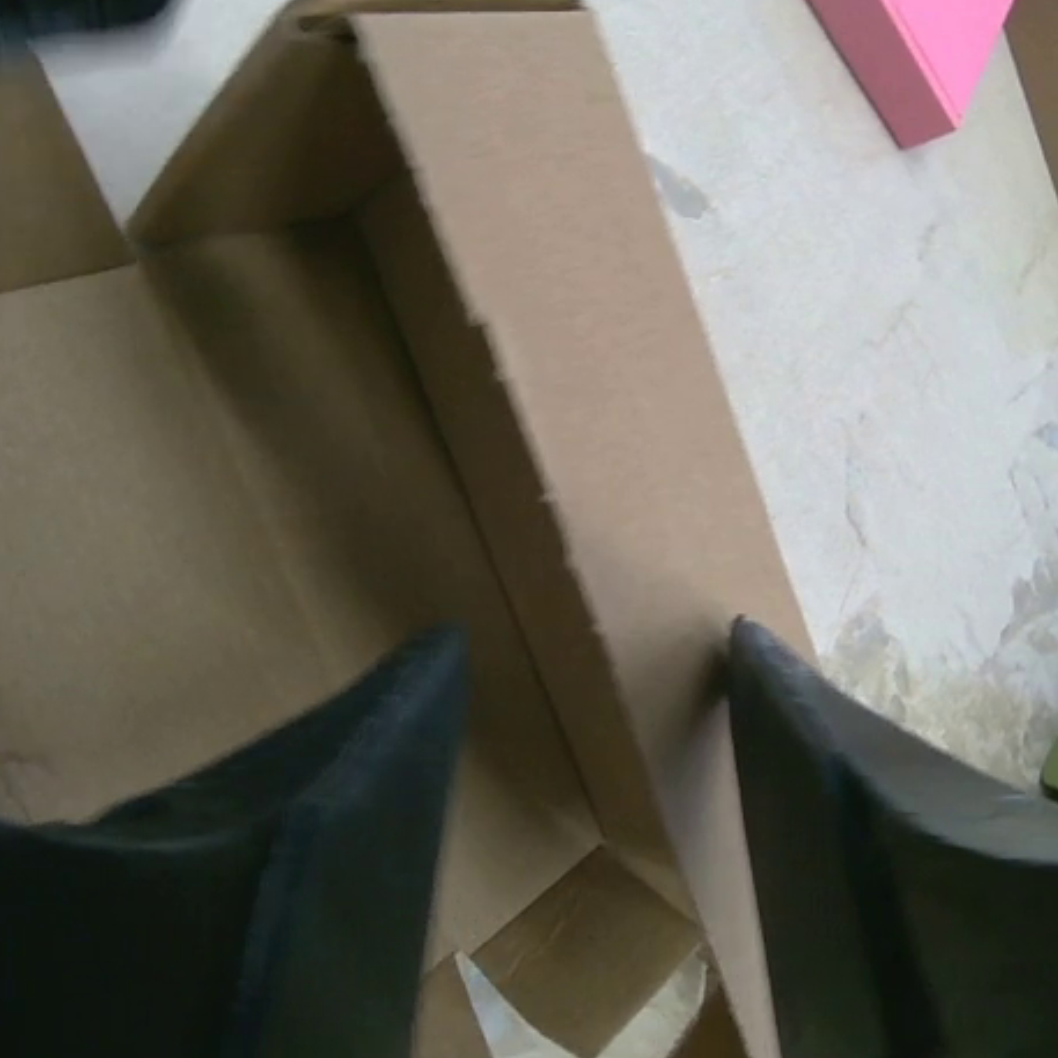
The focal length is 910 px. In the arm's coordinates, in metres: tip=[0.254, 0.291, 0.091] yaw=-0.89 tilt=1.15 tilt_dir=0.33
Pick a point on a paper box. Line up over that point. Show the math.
Paper box: pixel (913, 24)
Going straight down, the gripper lands at: (590, 639)
Offset right in the image ~ 0.180 m
Offset up in the image ~ 0.227 m
Image right, in the arm's axes = (cos(yaw), sin(yaw)) = (cos(-0.89), sin(-0.89)) = (0.629, -0.777)
Image up, in the arm's axes = (-sin(yaw), cos(yaw)) = (0.777, 0.629)
Move = offset right * image right + offset up * image up = 0.180 * (0.629, -0.777) + 0.227 * (0.777, 0.629) = (0.290, 0.003) m
Goal = tip + move = (0.254, 0.291) + (0.290, 0.003) = (0.544, 0.294) m
Distance to move = sqrt(0.290**2 + 0.003**2) = 0.290 m
Lined up already (within 0.02 m)? 0.290 >= 0.02, so no
